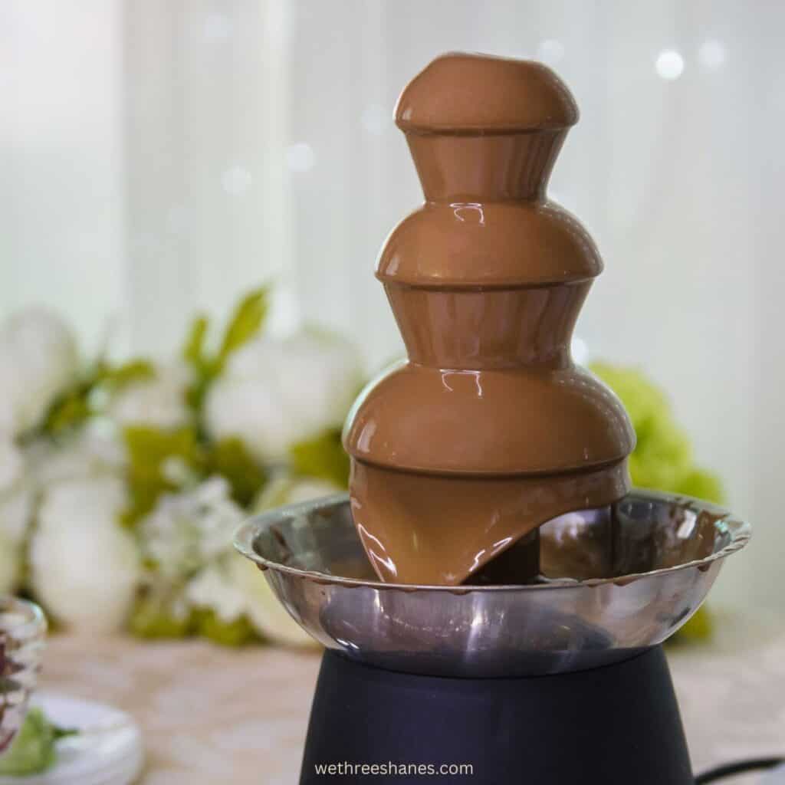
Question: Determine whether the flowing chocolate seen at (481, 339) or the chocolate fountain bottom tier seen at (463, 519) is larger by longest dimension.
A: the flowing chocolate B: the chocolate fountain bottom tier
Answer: A

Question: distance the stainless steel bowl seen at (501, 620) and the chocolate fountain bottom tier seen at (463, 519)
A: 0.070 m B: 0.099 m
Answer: A

